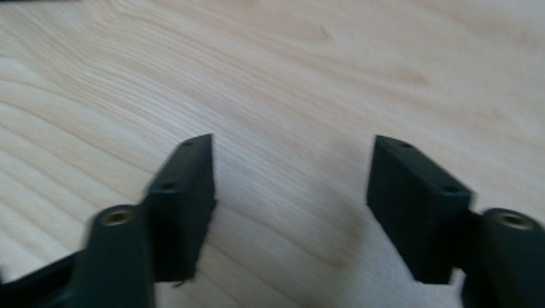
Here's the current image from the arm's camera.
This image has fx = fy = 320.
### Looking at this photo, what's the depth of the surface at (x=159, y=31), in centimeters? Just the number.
14.4

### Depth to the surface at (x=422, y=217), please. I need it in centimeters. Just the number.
7.2

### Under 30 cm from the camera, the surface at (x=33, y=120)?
Yes

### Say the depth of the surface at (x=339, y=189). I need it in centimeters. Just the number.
11.7

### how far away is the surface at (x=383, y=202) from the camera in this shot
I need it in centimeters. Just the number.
8.8

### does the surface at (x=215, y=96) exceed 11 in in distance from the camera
No

